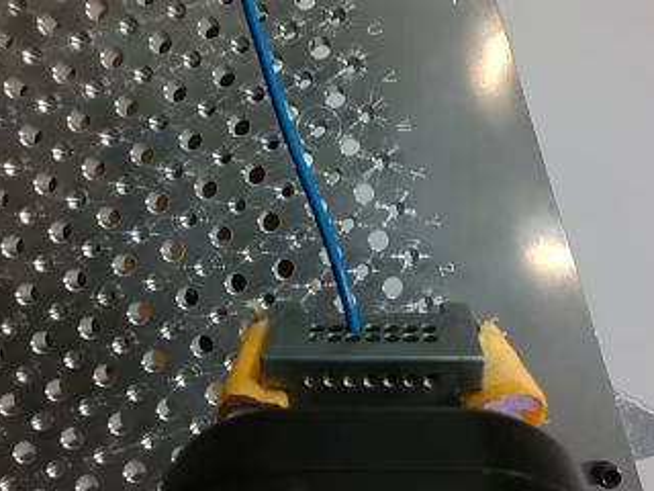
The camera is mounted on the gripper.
depth of the spot at <119, 264>
Answer in millimetres.

Roughly 251 mm from the viewpoint.

Please report the distance between the lens and the spot at <176, 346>. Answer in millimetres.

248 mm or so.

Tell me the distance from the viewpoint to the perforated table at <80, 205>. Answer in millimetres.

It's roughly 252 mm from the lens.

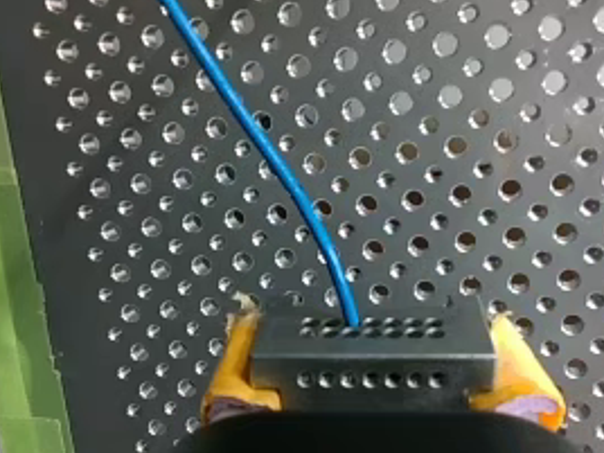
depth of the spot at <185, 298>
Answer in millimetres.

Roughly 319 mm from the viewpoint.

Please report the distance between the lens and the grey connector block at <372, 343>. Answer in millimetres.

113 mm or so.

Tell me the distance from the viewpoint to the spot at <203, 253>. Answer in millimetres.

It's roughly 312 mm from the lens.

